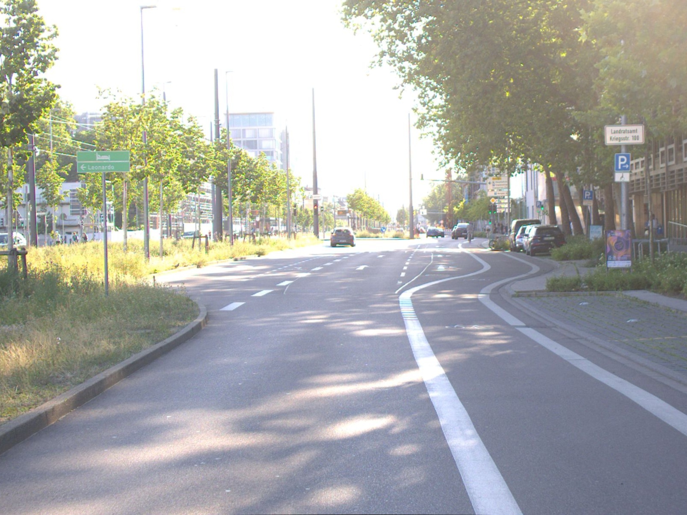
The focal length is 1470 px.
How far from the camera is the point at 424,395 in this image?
13.4 m

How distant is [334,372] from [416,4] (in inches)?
1385

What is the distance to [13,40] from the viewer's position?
2621 centimetres

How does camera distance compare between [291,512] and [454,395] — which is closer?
[291,512]

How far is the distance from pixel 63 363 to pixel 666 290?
1843 cm

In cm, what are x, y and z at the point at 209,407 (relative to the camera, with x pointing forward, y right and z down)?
(1266, -115, 128)

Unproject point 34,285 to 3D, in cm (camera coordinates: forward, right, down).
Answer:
(2628, -552, 49)

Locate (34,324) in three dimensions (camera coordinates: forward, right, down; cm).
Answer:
(1977, -415, 89)

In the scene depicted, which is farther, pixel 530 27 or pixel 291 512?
pixel 530 27

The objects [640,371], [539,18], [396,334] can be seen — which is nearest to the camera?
[640,371]

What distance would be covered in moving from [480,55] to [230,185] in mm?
27319

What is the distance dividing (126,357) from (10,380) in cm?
260

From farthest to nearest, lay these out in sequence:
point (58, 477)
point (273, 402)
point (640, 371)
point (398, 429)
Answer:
point (640, 371), point (273, 402), point (398, 429), point (58, 477)

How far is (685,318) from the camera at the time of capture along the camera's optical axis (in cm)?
2364

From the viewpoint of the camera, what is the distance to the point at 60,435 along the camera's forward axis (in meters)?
11.0

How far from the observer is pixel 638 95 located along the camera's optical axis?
1147 inches

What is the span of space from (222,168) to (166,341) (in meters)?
44.0

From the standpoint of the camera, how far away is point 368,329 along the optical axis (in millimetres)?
22843

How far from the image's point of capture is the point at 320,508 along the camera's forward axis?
806cm

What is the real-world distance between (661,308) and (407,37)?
2799 centimetres

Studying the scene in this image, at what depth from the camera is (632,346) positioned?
747 inches

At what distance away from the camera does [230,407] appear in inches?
500

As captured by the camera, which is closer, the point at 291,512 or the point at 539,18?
the point at 291,512
